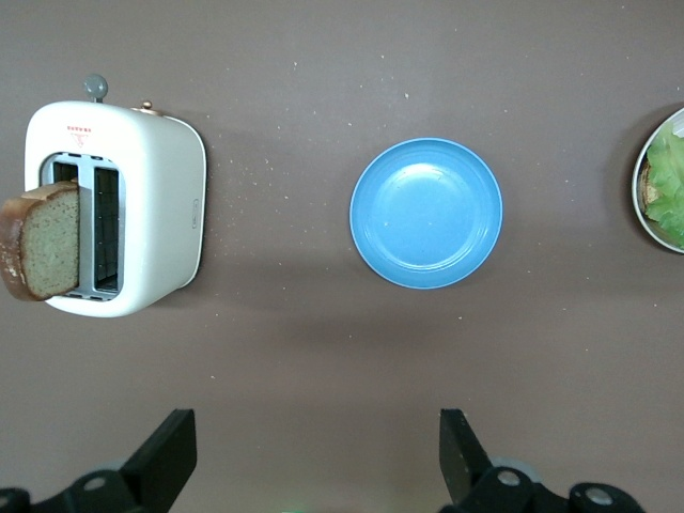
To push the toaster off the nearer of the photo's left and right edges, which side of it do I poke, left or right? right
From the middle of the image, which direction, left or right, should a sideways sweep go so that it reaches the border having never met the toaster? right
